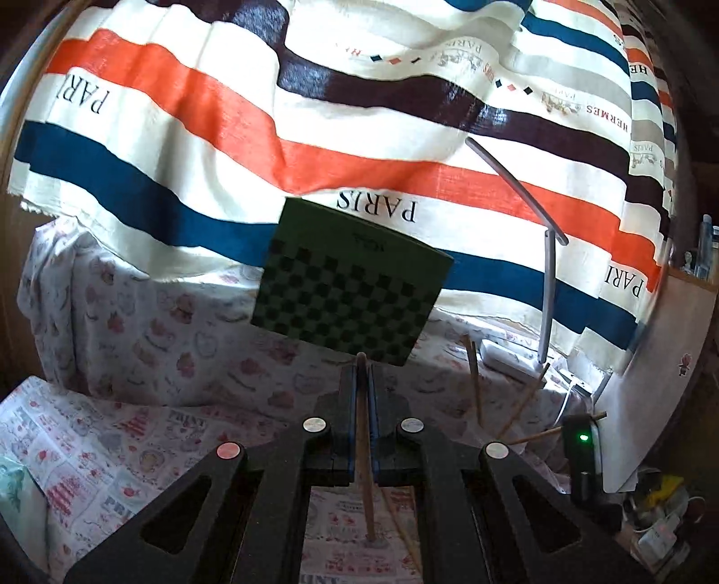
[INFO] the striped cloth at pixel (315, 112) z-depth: 25.6 centimeters
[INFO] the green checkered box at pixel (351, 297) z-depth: 26.2 centimeters
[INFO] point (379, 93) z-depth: 25.5 centimeters
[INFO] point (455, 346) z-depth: 42.3 centimeters
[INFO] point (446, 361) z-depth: 35.3 centimeters
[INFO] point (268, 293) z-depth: 25.3 centimeters
